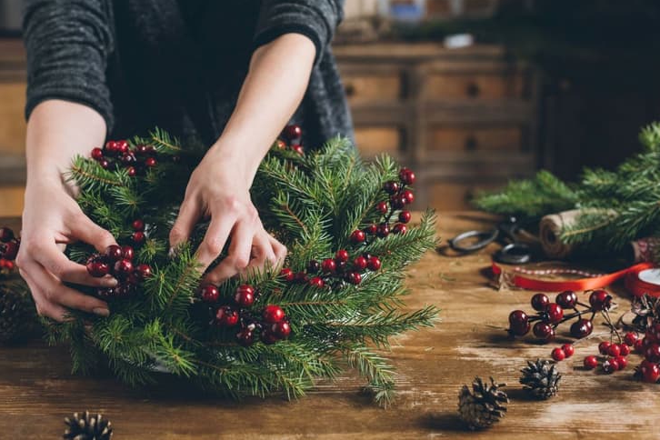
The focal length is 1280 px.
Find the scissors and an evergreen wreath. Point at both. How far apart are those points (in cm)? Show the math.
Scissors: at (495, 235), depth: about 151.8 cm
Evergreen wreath: at (264, 305), depth: about 114.2 cm
Difference across the image: about 28.7 cm
Depth difference = 151.8 - 114.2 = 37.6 cm
Total distance = sqrt(difference across the image^2 + depth difference^2) = sqrt(28.7^2 + 37.6^2) = 47.3 cm
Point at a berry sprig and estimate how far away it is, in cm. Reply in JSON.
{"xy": [559, 315], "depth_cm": 123.9}
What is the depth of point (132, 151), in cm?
128.4
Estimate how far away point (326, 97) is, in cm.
179.1
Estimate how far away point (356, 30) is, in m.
2.959
